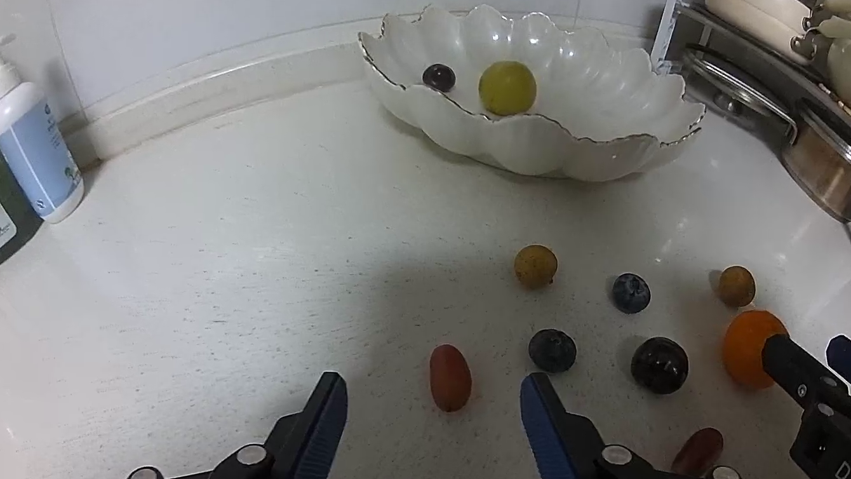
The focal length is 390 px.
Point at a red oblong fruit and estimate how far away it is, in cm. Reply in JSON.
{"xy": [449, 378], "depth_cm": 15.8}
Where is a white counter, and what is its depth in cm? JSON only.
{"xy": [196, 293], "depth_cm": 19.3}
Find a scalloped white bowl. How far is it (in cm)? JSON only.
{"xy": [533, 134], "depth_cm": 19.1}
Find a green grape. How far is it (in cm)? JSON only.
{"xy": [507, 87], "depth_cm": 27.8}
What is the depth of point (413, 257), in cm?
21.5
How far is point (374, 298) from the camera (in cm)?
19.7
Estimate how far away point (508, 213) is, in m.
0.240
